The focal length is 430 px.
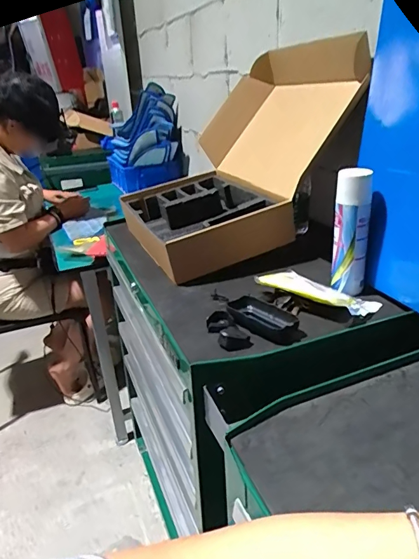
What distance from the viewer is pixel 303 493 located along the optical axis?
377mm

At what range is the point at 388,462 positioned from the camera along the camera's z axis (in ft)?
1.32

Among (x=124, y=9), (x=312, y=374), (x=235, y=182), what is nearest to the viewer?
(x=312, y=374)

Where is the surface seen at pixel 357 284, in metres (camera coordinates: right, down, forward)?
(0.238, 0.009, 0.696)

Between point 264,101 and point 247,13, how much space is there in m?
0.26

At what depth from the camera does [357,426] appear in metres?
0.45

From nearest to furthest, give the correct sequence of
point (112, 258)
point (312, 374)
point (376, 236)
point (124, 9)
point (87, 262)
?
point (312, 374)
point (376, 236)
point (112, 258)
point (87, 262)
point (124, 9)

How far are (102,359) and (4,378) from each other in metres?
0.67

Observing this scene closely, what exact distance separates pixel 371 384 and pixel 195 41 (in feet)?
4.48

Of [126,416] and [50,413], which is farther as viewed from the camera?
[50,413]

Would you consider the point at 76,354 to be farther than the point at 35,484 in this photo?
Yes

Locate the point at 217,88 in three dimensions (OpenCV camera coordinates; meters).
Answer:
(0.026, -0.635, 1.436)

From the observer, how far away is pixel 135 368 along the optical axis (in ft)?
3.86

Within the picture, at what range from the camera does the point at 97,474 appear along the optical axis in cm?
148.5

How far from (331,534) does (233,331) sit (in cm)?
32.4

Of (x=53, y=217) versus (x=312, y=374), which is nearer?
(x=312, y=374)

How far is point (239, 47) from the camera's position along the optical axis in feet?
4.05

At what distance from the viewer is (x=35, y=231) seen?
4.818 ft

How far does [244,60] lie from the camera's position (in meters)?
1.21

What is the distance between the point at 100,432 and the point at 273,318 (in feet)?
4.14

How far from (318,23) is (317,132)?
0.30 m

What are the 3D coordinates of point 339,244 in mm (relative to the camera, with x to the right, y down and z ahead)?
(206, -56, 685)

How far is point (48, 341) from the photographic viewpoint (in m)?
2.01
